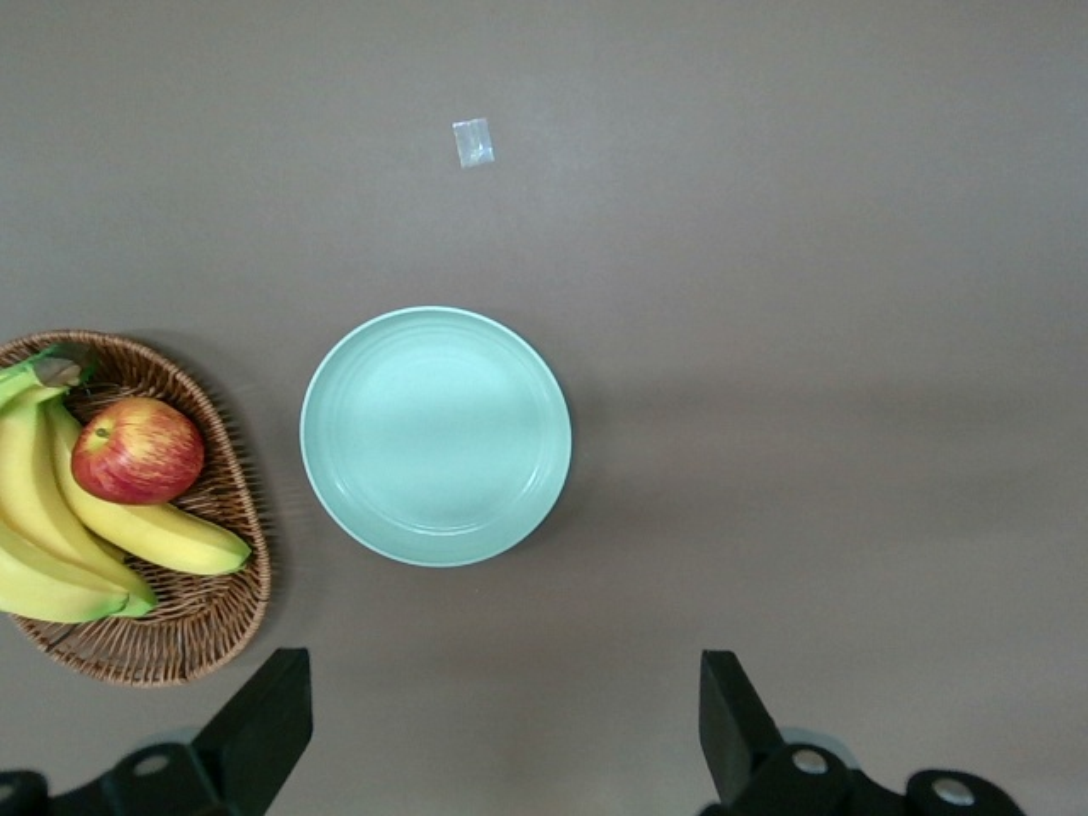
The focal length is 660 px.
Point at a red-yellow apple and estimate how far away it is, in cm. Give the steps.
Location: (138, 454)
Endpoints: (137, 398), (137, 504)
Apparent size = 504 - 398 = 106 px
True size ≈ 7.1 cm
Distance from the camera = focal length · true size / apparent size = 660 · 7.1 / 106 = 44.2 cm
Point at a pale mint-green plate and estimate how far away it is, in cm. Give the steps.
Location: (436, 432)
Endpoints: (301, 436), (570, 436)
Apparent size = 570 - 301 = 269 px
True size ≈ 19.7 cm
Distance from the camera = focal length · true size / apparent size = 660 · 19.7 / 269 = 48.3 cm
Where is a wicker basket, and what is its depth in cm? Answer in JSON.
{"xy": [206, 619], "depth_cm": 52.0}
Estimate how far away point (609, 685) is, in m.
0.558
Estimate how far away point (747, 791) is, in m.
0.099
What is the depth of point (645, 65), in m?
0.454
